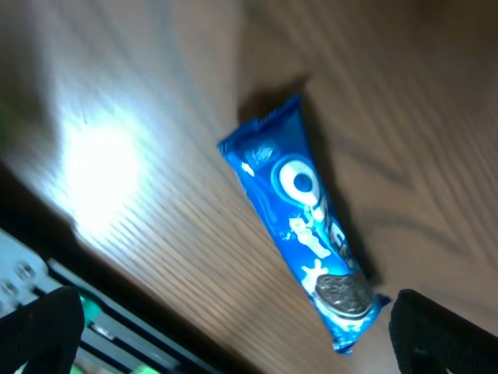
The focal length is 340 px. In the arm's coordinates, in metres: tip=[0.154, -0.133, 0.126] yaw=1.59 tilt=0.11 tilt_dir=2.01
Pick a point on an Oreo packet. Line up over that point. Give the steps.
Oreo packet: pixel (265, 150)
Going straight down, the gripper lands at: (211, 156)
Gap right in the image ≈ 0.027 m
Gap up in the image ≈ 0.014 m
Image right, in the arm's axes = (cos(yaw), sin(yaw)) = (cos(1.59), sin(1.59)) = (-0.019, 1.000)
Image up, in the arm's axes = (-sin(yaw), cos(yaw)) = (-1.000, -0.019)
Move = gap right · image right + gap up · image up = 0.027 · (-0.019, 1.000) + 0.014 · (-1.000, -0.019) = (-0.015, 0.027) m
Goal = tip + move = (0.154, -0.133) + (-0.015, 0.027) = (0.139, -0.106) m
Length of the move = √((-0.015)² + 0.027²) = 0.031 m
Lined up before moving (within 0.02 m)? 0.031 ≥ 0.02, so no
